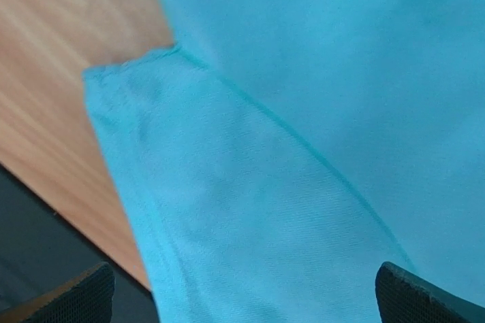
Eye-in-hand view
<question>Determine the axial distance between the fingertips and the cloth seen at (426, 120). Tell me briefly.</question>
<answer>It's 62 millimeters.</answer>
<question>Does the cloth lie left or right of the jaws? Tell me briefly.</question>
<answer>Pretty sure it's right.</answer>
